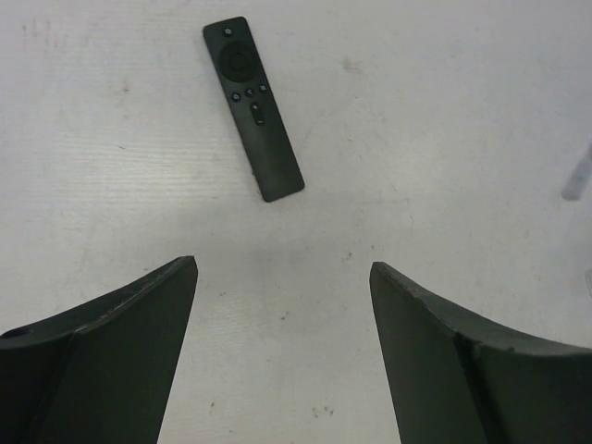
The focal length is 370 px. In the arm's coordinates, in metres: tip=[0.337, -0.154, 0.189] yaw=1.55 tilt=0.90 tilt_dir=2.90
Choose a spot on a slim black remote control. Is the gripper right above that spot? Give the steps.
Slim black remote control: pixel (253, 106)
Spot straight below the gripper: (237, 242)
Offset right in the picture ≈ 0.011 m
Offset up in the picture ≈ 0.112 m
Picture right, in the arm's axes = (cos(yaw), sin(yaw)) = (cos(1.55), sin(1.55)) = (0.021, 1.000)
Picture up, in the arm's axes = (-sin(yaw), cos(yaw)) = (-1.000, 0.021)
Move = offset right × picture right + offset up × picture up = 0.011 × (0.021, 1.000) + 0.112 × (-1.000, 0.021) = (-0.112, 0.013) m
New position = tip + move = (0.337, -0.154) + (-0.112, 0.013) = (0.225, -0.141) m
Length of the move = √((-0.112)² + 0.013²) = 0.113 m
Lined up (within 0.02 m)? 0.113 ≥ 0.02, so no
